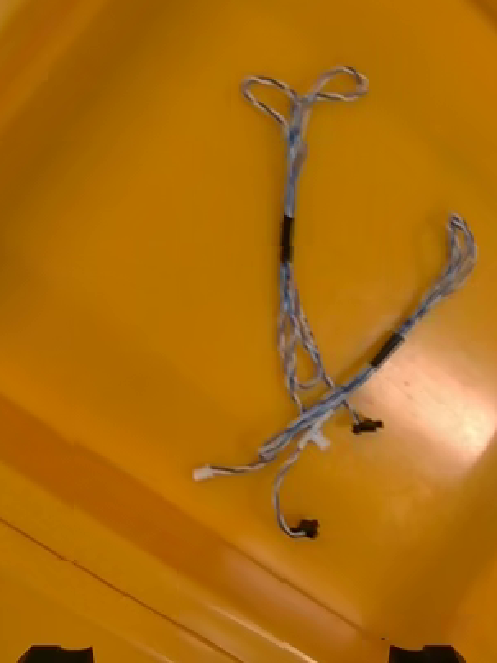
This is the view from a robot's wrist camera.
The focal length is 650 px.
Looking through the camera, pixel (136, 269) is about 27 centimetres away.
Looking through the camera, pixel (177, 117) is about 27 centimetres away.
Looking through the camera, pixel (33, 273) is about 26 centimetres away.
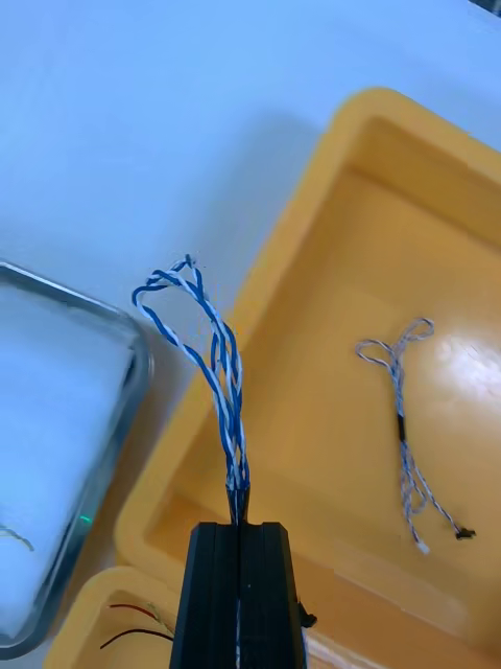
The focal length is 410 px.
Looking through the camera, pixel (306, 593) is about 28 centimetres away.
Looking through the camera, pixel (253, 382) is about 30 centimetres away.
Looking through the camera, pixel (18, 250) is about 29 centimetres away.
